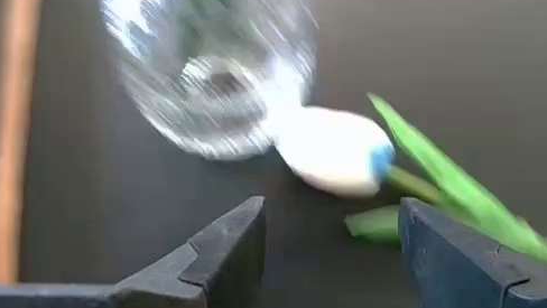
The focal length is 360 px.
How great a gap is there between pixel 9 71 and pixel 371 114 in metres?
0.18

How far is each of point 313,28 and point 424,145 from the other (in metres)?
0.10

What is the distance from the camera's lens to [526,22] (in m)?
0.24

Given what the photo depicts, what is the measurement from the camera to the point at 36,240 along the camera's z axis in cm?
15.6

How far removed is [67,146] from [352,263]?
0.464 feet

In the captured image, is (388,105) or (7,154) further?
(388,105)

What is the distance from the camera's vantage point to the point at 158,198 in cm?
16.8

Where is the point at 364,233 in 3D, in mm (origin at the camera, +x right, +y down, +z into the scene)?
(42, 36, 163)

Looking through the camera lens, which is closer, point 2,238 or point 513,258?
point 513,258

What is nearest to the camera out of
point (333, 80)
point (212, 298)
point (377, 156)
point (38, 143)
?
point (212, 298)

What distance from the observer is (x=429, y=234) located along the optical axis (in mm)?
81

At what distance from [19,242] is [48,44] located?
0.10m

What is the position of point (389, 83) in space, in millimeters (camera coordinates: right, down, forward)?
(68, -41, 207)

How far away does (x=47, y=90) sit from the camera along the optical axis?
18.7cm

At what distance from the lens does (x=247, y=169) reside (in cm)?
17.7

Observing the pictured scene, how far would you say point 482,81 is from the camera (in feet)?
0.70

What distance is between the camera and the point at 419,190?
0.533 ft

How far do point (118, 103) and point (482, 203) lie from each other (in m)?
0.18

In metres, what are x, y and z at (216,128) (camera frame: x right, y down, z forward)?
(-0.023, -0.011, 0.156)

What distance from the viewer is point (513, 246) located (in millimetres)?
154

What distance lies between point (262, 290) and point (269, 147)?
0.222 ft

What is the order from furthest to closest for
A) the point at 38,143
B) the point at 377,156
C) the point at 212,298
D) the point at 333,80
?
the point at 333,80
the point at 38,143
the point at 377,156
the point at 212,298
